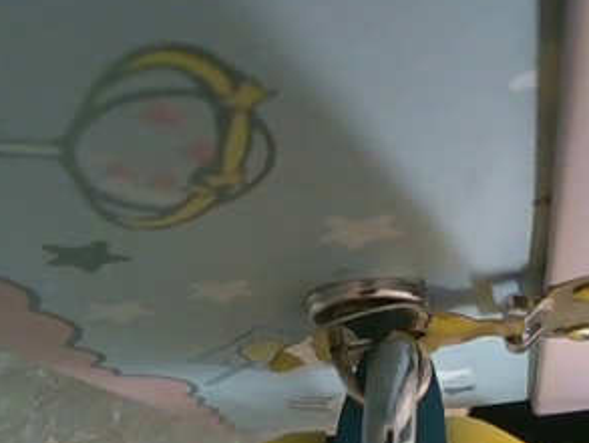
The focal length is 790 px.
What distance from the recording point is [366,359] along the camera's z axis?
72 mm

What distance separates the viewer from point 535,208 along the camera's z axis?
2.50 inches

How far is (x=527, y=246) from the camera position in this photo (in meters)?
0.070

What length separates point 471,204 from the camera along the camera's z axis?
6.2cm

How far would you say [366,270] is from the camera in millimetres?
73

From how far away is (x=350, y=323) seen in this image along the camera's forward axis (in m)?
0.076
